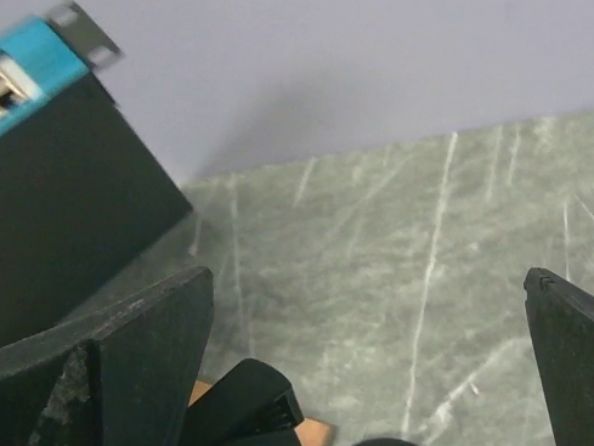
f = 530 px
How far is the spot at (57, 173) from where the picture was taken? Close to 13.9 in.
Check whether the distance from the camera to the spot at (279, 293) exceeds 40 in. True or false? False
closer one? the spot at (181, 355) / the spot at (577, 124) The spot at (181, 355).
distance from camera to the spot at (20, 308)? That's 18.4 in.
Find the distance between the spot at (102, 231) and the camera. About 18.3 in.
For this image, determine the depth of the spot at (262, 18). 17.1 in, roughly.
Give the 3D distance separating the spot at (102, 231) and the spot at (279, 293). Around 6.2 in.
